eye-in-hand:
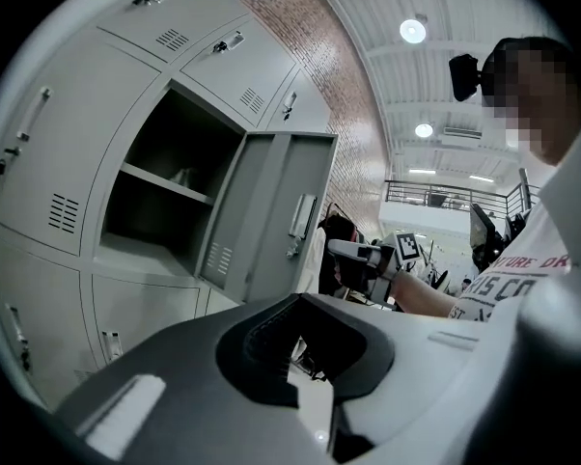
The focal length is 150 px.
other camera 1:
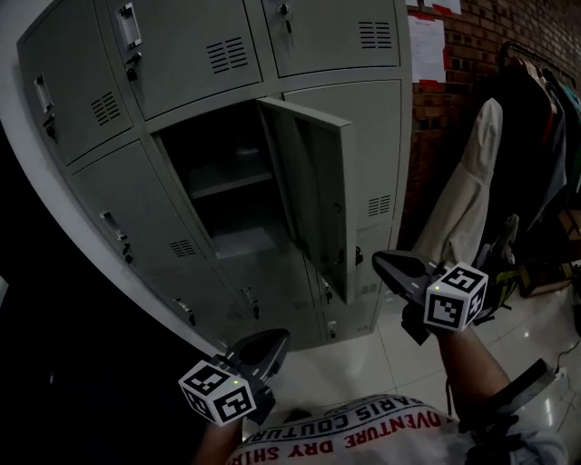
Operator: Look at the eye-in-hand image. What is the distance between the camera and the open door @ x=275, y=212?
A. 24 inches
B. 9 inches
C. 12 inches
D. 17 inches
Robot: C
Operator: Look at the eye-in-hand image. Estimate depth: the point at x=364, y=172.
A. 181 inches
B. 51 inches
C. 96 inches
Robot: C
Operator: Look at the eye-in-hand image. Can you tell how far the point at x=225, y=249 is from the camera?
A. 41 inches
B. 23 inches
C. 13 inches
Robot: C
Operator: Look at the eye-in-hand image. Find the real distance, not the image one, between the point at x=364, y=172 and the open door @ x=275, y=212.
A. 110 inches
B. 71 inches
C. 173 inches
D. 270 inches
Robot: A
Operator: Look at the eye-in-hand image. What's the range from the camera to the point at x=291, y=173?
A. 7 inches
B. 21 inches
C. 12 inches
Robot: C
